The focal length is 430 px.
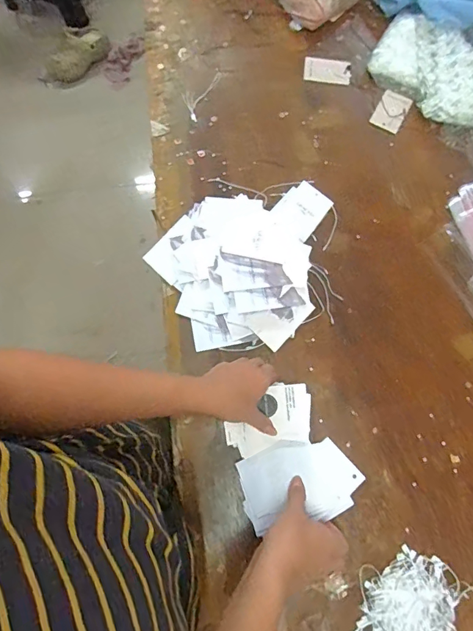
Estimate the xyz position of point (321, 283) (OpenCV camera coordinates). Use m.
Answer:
(0.128, -0.049, 0.644)

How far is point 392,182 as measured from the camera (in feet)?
2.224

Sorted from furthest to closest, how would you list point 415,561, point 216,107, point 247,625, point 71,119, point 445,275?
point 71,119
point 216,107
point 445,275
point 415,561
point 247,625

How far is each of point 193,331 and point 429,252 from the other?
0.378m

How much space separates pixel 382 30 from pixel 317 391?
0.658m

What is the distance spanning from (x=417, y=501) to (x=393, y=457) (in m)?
0.060

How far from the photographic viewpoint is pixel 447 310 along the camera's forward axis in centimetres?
61.9

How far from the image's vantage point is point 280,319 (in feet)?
2.024

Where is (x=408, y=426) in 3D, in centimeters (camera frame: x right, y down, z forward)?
(23.6, 15.0, 58.6)

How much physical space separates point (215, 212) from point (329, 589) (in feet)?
1.736

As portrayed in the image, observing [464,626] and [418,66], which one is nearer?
[464,626]

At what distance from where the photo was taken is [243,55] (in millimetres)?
750

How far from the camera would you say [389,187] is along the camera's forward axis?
2.215 feet

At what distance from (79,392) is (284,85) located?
0.613 m

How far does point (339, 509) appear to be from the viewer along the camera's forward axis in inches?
21.70

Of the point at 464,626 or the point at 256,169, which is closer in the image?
the point at 464,626

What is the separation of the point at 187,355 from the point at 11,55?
4.977 feet

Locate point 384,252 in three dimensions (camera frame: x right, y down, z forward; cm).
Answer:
(22.8, -9.7, 65.0)

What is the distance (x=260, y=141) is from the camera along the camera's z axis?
0.708 metres

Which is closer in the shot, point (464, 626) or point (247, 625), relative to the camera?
point (247, 625)

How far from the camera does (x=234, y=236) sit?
0.635 meters

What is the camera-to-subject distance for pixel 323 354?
617 millimetres

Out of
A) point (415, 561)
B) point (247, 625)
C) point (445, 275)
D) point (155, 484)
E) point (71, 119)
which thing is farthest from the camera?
point (71, 119)
